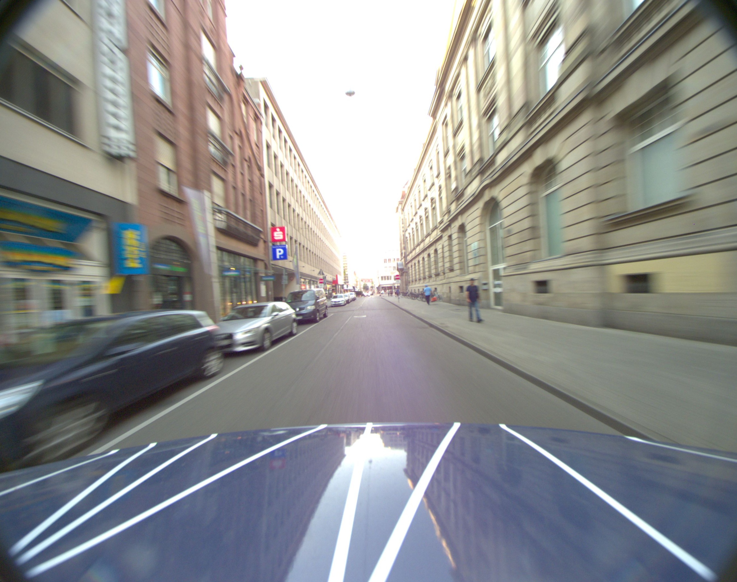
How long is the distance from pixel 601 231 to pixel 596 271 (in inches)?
48.4

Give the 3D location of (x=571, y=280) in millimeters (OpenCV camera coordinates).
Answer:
(6285, -408, 8066)

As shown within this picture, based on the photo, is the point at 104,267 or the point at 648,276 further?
the point at 104,267

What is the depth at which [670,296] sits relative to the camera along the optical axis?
563cm

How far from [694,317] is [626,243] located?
7.84 feet

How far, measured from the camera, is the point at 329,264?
2087 inches

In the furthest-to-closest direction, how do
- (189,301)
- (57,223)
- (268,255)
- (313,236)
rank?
(313,236) > (268,255) > (189,301) > (57,223)

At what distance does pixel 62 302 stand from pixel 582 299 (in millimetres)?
15451

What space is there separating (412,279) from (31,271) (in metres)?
43.1

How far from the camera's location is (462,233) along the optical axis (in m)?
18.6

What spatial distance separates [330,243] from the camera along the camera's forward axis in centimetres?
5472

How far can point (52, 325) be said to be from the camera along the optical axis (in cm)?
658

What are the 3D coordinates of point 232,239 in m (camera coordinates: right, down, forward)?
(-7.69, -3.06, 14.50)

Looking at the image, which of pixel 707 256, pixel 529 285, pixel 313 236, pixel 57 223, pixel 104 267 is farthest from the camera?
pixel 313 236

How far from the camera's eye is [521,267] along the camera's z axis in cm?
1102

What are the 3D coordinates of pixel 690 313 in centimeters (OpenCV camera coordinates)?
(651, 39, 526)

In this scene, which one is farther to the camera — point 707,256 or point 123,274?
point 123,274

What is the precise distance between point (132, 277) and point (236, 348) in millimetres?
4475

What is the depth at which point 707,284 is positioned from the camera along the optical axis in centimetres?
498

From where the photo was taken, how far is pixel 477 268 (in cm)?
1560

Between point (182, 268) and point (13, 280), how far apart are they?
5440mm

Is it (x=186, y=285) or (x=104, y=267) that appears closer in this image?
(x=104, y=267)

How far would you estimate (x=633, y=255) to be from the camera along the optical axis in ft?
21.4
